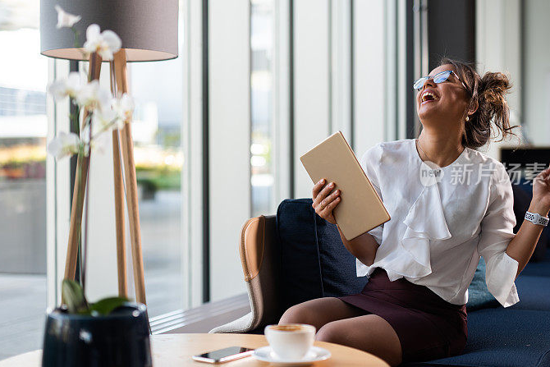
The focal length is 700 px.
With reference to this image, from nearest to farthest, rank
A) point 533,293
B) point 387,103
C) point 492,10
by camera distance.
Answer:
point 533,293 < point 387,103 < point 492,10

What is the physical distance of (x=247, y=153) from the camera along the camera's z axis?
315 cm

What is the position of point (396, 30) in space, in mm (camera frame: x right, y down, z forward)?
(872, -1092, 4959)

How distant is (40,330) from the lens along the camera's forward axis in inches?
91.2

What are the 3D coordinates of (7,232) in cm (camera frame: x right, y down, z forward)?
(-85, 16, 221)

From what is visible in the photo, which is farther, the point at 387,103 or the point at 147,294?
the point at 387,103

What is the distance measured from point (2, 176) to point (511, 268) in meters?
1.54

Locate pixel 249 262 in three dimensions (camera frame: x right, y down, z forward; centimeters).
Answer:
(-8, 23, 207)

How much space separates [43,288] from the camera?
2324 mm

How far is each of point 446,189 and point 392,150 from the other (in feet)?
0.64

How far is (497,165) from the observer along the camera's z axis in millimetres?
1988

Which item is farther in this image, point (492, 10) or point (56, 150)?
point (492, 10)

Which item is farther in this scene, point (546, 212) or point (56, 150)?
point (546, 212)

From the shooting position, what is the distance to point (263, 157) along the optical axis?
3567 mm

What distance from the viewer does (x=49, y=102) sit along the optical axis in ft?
7.61

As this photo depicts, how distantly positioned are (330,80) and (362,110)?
0.53 meters

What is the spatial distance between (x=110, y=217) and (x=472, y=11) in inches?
132

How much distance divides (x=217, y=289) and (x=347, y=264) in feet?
3.19

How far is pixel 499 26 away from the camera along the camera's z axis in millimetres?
8214

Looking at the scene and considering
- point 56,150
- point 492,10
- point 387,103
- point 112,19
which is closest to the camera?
point 56,150

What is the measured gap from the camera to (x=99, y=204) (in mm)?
2494

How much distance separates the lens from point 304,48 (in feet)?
12.7

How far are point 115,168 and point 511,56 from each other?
7.66 metres
